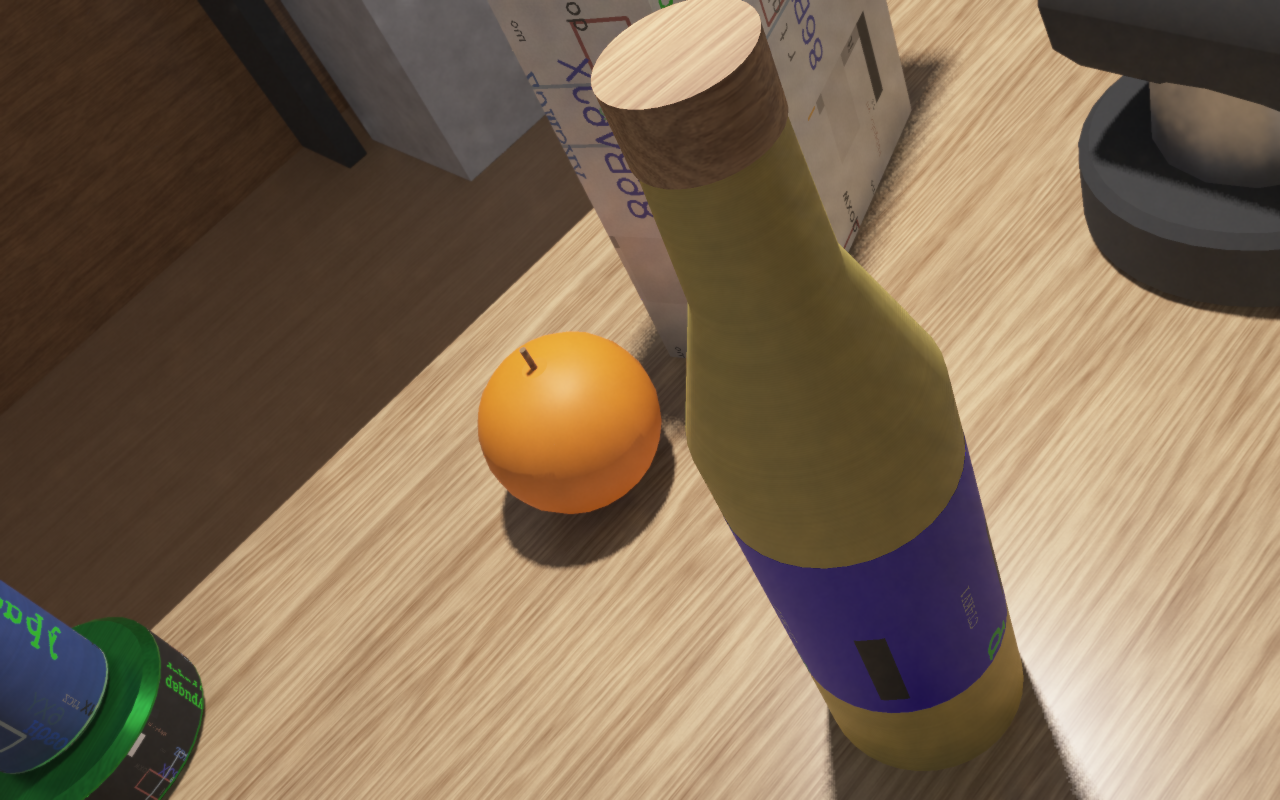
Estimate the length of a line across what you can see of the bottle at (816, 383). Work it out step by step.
Actual size ≈ 5.6 cm
Opposite edges: (690, 451), (921, 327)
Apparent size = √((921 − 690)² + (451 − 327)²) = 262 px
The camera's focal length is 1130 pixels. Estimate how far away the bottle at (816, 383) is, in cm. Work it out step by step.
Depth = focal length × actual size / apparent size = 1130 × 5.6 / 262 = 24.2 cm
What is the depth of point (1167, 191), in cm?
39.1
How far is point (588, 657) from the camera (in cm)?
39.8
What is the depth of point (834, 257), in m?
0.215
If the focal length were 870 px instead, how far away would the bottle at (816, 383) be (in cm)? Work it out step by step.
Depth = focal length × actual size / apparent size = 870 × 5.6 / 262 = 18.6 cm
